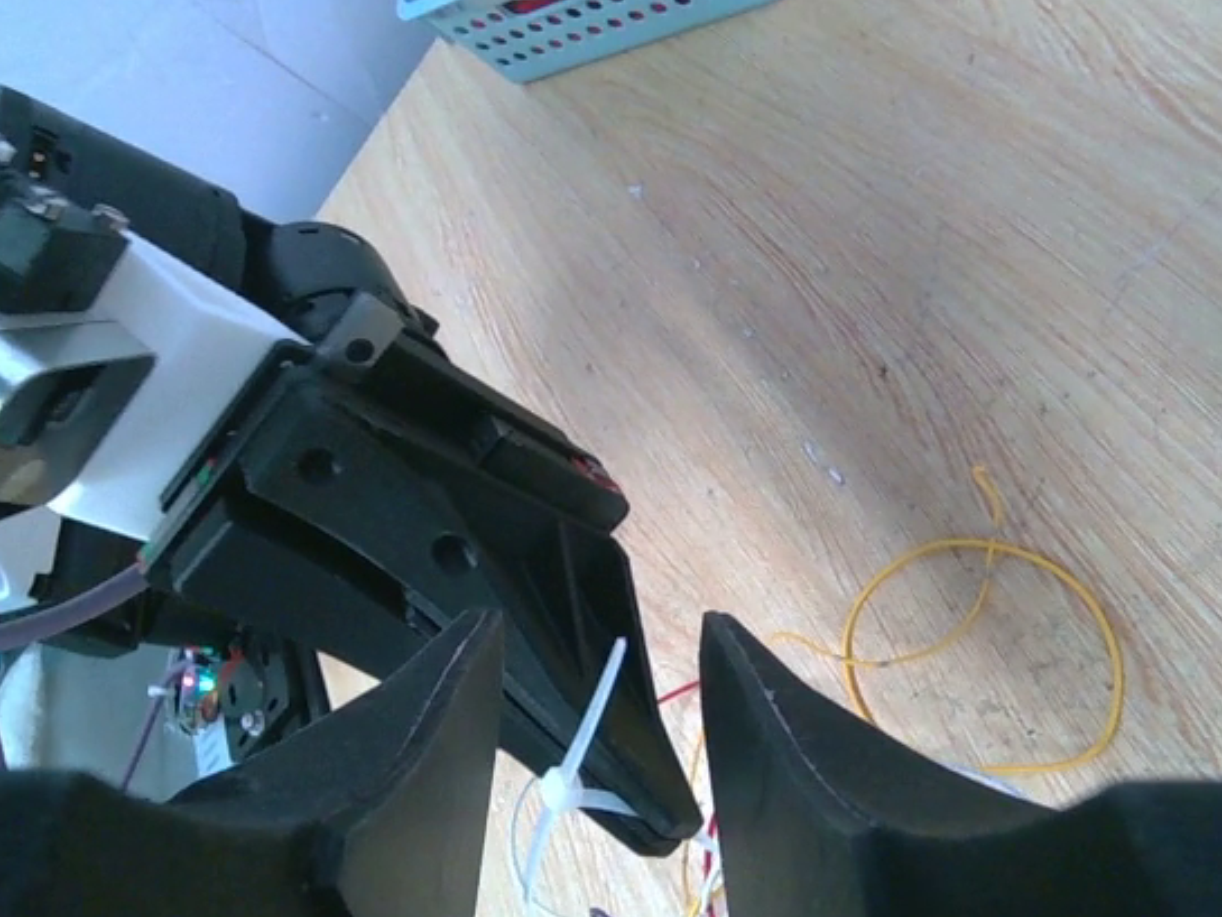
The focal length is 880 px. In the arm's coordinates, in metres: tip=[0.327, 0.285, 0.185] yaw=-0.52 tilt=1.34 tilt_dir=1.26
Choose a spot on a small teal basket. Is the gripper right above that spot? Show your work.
Small teal basket: at (528, 28)
Where the gripper would land: (977, 741)
Error right in the picture: about -0.159 m
Error up in the picture: about 0.382 m
Picture right, in the arm's axes = (cos(yaw), sin(yaw)) = (cos(-0.52), sin(-0.52)) = (0.868, -0.497)
Picture up, in the arm's axes = (-sin(yaw), cos(yaw)) = (0.497, 0.868)
Move = error right * picture right + error up * picture up = -0.159 * (0.868, -0.497) + 0.382 * (0.497, 0.868) = (0.052, 0.411) m
Target = tip + move = (0.327, 0.285) + (0.052, 0.411) = (0.379, 0.696) m
Distance to move = sqrt(0.052^2 + 0.411^2) = 0.414 m
Lined up (within 0.02 m)? 0.414 >= 0.02, so no
